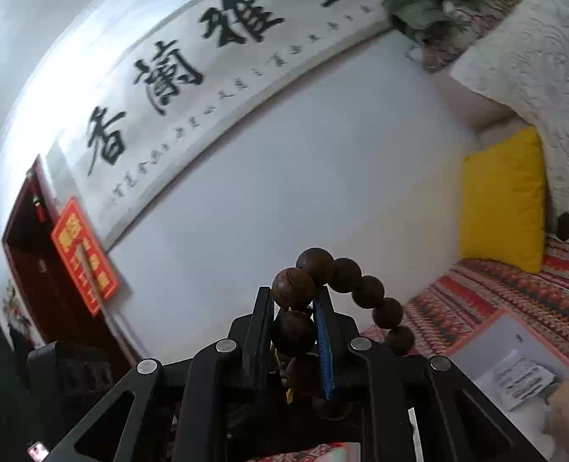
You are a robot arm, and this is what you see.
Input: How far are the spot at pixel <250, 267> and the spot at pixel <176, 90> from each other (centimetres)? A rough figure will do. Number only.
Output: 84
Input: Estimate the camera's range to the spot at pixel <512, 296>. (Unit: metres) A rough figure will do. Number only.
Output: 0.46
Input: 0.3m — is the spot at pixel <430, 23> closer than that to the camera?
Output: No.
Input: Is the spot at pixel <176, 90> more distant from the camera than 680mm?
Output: Yes.
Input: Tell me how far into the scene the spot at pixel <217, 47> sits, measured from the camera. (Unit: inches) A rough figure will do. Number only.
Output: 38
